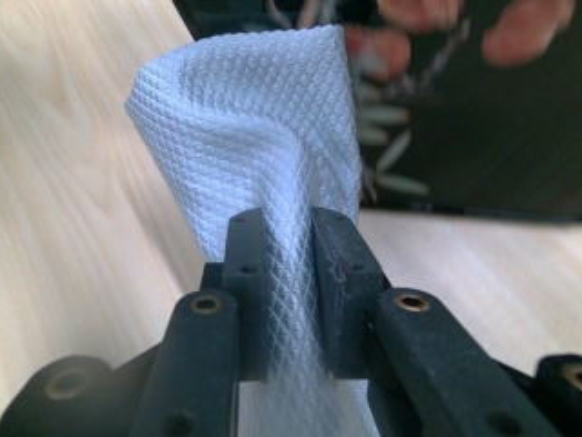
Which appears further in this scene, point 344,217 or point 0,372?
point 0,372

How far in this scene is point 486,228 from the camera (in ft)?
0.548

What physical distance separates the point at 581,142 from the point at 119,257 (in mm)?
168

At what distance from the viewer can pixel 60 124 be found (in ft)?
0.636

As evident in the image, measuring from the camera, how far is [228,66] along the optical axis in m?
0.096

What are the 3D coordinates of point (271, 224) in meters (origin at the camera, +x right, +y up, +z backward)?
(-0.005, -0.002, -0.095)

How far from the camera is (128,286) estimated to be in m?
0.155

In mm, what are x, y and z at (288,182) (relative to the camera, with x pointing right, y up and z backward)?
(-1, 9, -98)

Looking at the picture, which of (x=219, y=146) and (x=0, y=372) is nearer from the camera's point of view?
(x=219, y=146)

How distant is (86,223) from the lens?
16.8cm

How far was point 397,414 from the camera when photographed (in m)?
0.068

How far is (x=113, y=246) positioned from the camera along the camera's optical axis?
163mm

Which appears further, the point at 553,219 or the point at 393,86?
the point at 553,219

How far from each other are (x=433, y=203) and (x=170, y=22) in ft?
0.595

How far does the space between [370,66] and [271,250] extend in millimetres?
60

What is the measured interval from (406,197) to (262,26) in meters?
0.091

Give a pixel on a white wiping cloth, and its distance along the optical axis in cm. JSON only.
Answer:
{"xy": [268, 119], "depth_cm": 10.1}

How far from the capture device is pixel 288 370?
8.4 cm
